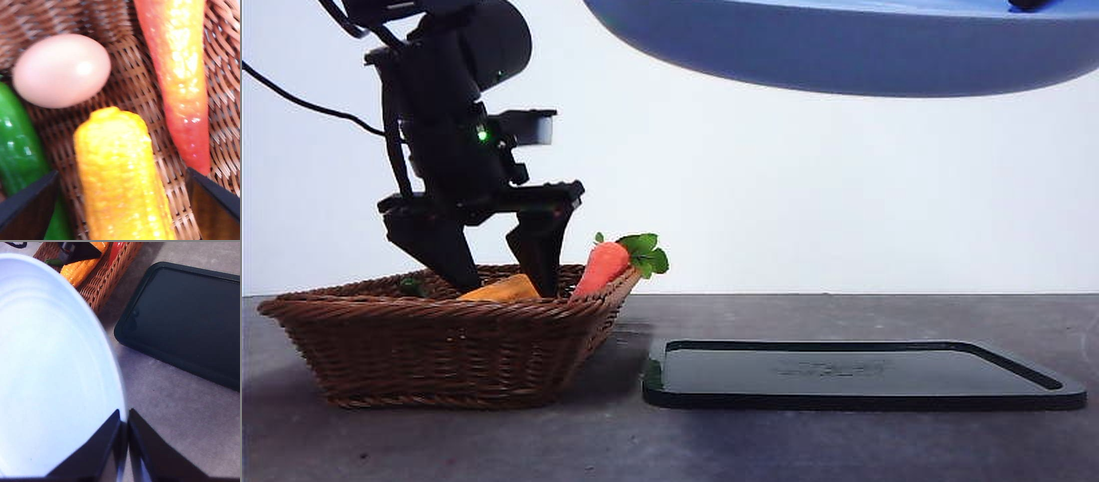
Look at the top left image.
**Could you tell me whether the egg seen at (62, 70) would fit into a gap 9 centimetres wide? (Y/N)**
Y

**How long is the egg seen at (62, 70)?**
6.1 centimetres

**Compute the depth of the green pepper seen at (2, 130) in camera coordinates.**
13.2 centimetres

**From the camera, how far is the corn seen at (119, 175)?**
11.3 centimetres

